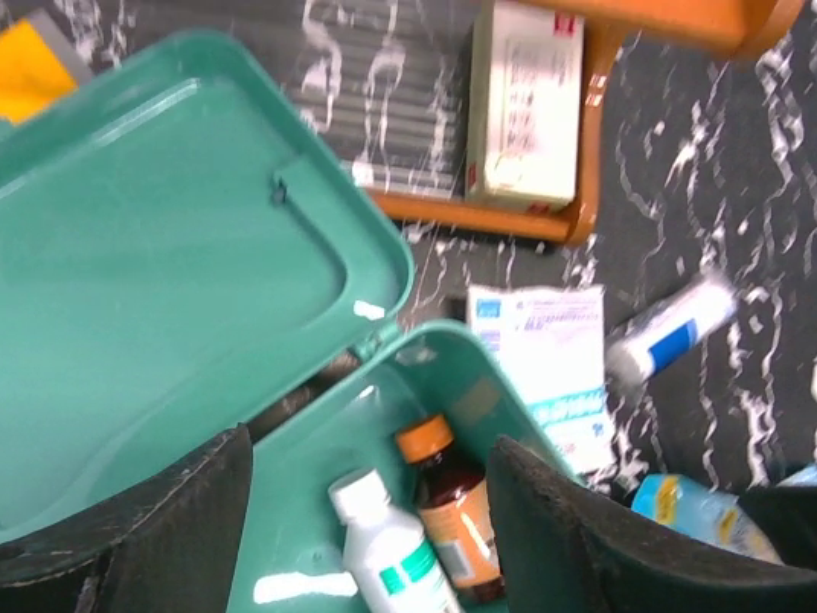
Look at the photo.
### To end up at the wooden rack at (735, 29), should the white pill bottle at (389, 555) be nudged left or right?
right

### In this wrist-camera shot, is the orange cap at (419, 441) to the right or the left of the wooden rack at (735, 29)?
left

### With respect to the wooden rack at (735, 29), does the white pill bottle appear down or up in the frame?
down

